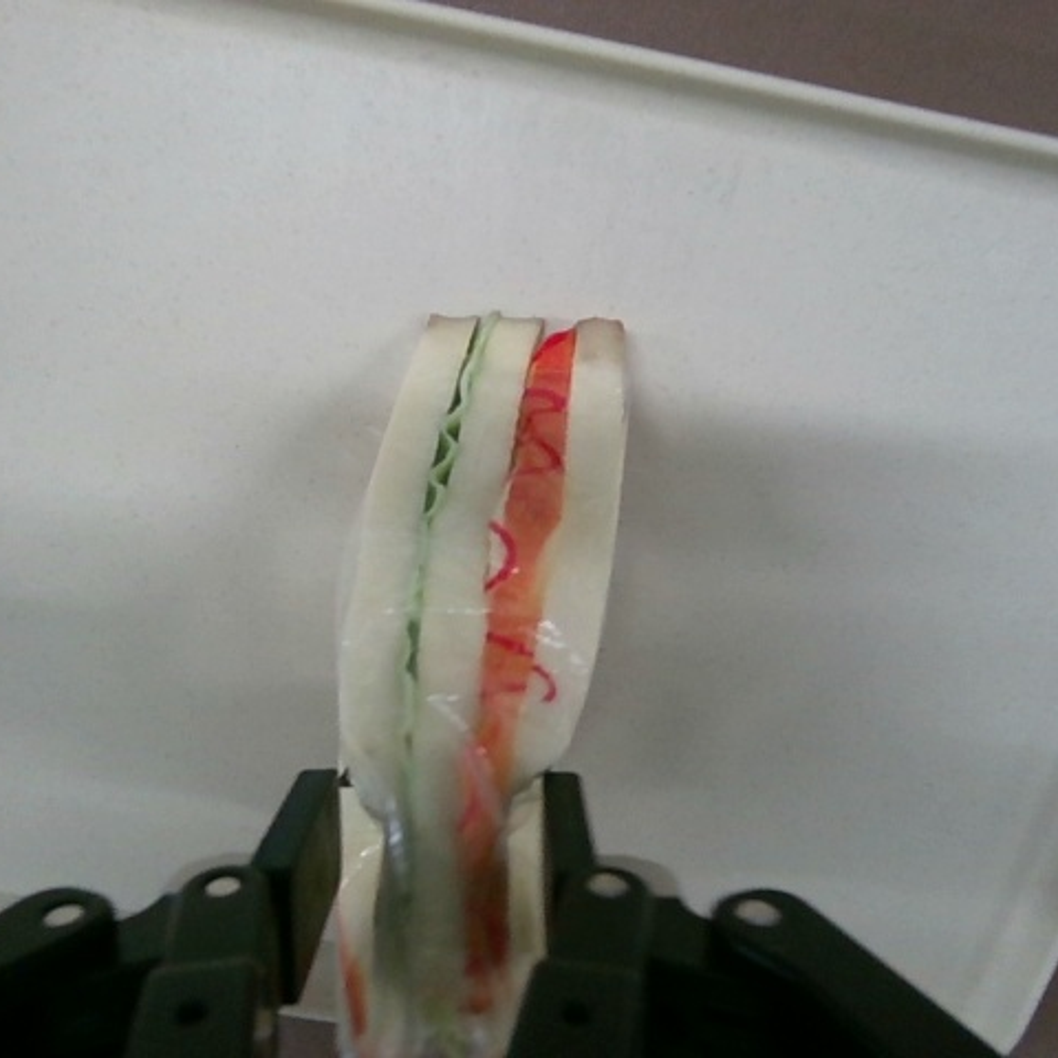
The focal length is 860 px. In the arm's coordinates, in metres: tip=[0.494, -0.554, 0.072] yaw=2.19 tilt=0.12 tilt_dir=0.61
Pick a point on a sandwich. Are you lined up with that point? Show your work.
Sandwich: at (490, 554)
Spot straight below the gripper: (443, 814)
Offset right in the picture ≈ 0.010 m
Offset up in the picture ≈ 0.052 m
Picture right, in the arm's axes = (cos(yaw), sin(yaw)) = (cos(2.19), sin(2.19)) = (-0.580, 0.814)
Picture up, in the arm's axes = (-sin(yaw), cos(yaw)) = (-0.814, -0.580)
Move = offset right × picture right + offset up × picture up = 0.010 × (-0.580, 0.814) + 0.052 × (-0.814, -0.580) = (-0.048, -0.022) m
New position = tip + move = (0.494, -0.554) + (-0.048, -0.022) = (0.446, -0.576) m
Distance to move = √((-0.048)² + (-0.022)²) = 0.053 m
Lined up (within 0.02 m)? 0.053 ≥ 0.02, so no
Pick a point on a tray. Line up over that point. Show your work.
Tray: at (84, 441)
Spot straight below the gripper: (443, 814)
Offset right in the picture ≈ -0.090 m
Offset up in the picture ≈ 0.062 m
Picture right, in the arm's axes = (cos(yaw), sin(yaw)) = (cos(2.19), sin(2.19)) = (-0.580, 0.814)
Picture up, in the arm's axes = (-sin(yaw), cos(yaw)) = (-0.814, -0.580)
Move = offset right × picture right + offset up × picture up = -0.090 × (-0.580, 0.814) + 0.062 × (-0.814, -0.580) = (0.002, -0.109) m
New position = tip + move = (0.494, -0.554) + (0.002, -0.109) = (0.496, -0.663) m
Distance to move = √(0.002² + (-0.109)²) = 0.109 m
Lined up before the move (within 0.02 m)? 0.109 ≥ 0.02, so no
